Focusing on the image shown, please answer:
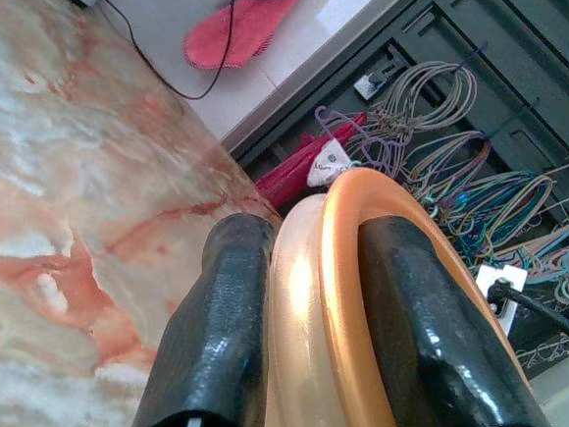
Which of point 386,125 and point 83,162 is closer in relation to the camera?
point 83,162

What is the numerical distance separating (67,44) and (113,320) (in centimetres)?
36.6

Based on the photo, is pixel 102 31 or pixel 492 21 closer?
pixel 102 31

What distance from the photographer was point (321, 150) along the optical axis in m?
0.74

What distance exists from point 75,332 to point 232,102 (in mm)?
682

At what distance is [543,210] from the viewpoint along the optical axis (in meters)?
0.78

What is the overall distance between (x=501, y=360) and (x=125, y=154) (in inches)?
15.01

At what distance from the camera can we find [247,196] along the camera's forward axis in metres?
0.65

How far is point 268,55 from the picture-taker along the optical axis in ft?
2.63

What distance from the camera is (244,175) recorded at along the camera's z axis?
732 mm

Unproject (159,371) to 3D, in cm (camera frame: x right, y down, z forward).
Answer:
(-1.9, 2.4, 6.0)

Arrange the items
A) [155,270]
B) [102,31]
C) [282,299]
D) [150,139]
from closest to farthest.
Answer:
1. [282,299]
2. [155,270]
3. [150,139]
4. [102,31]

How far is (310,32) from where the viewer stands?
79.1 cm

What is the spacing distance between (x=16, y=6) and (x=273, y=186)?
461mm

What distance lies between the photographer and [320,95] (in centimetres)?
86.8

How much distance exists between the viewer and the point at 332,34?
2.589 feet

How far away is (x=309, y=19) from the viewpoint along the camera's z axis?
789mm

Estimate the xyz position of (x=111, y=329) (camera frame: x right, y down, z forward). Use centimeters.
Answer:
(-9.7, 6.5, 22.2)

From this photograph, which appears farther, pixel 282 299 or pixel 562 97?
pixel 562 97

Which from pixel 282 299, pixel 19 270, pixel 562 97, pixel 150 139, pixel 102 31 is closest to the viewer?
pixel 282 299

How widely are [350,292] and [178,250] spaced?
28.5 cm

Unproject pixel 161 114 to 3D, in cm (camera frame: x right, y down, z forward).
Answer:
(-17.6, -14.1, 56.4)

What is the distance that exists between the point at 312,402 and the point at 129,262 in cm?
23.4
